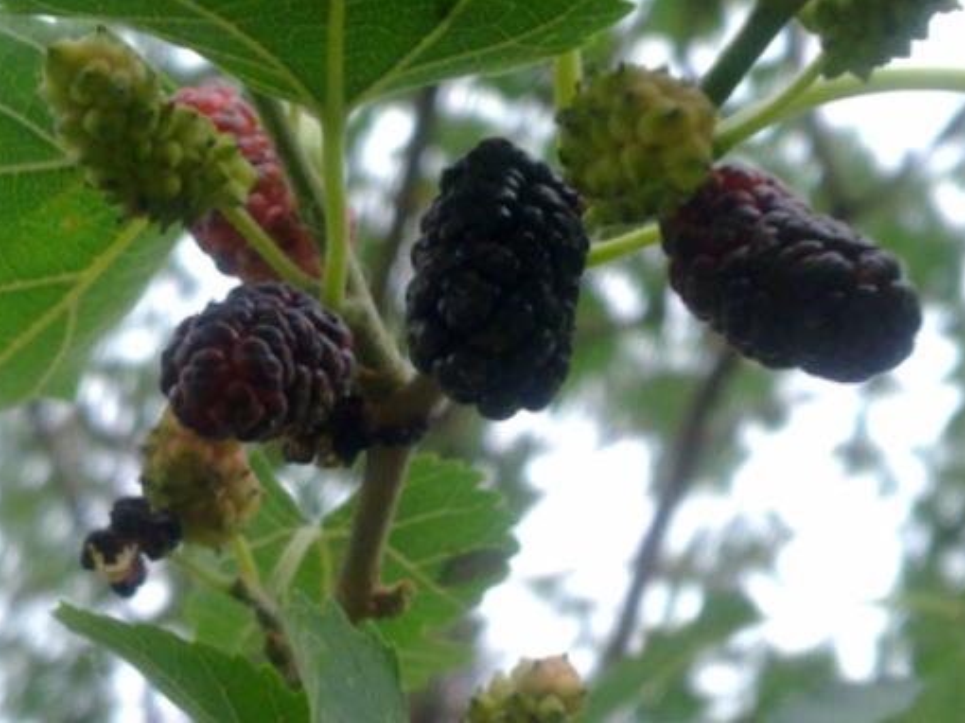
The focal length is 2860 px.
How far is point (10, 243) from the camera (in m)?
0.271
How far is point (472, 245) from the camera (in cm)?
23.2
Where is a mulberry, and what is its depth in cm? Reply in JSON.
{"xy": [496, 281], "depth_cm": 22.9}
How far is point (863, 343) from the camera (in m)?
0.235
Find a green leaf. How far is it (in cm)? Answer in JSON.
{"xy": [417, 551], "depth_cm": 29.8}
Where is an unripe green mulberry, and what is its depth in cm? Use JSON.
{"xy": [139, 135], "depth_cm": 22.8}
